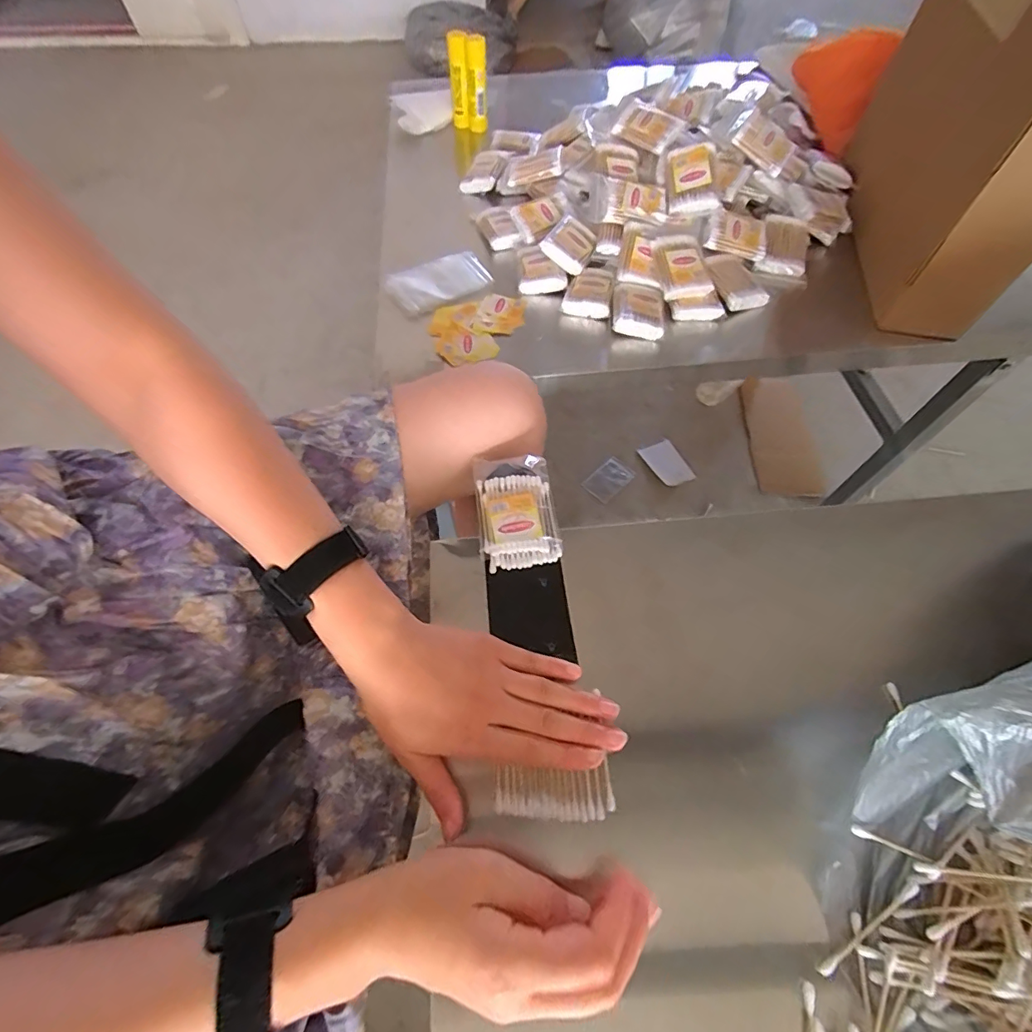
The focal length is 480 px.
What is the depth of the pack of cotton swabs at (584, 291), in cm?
55.8
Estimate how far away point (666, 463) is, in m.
1.004
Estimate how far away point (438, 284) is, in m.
0.573
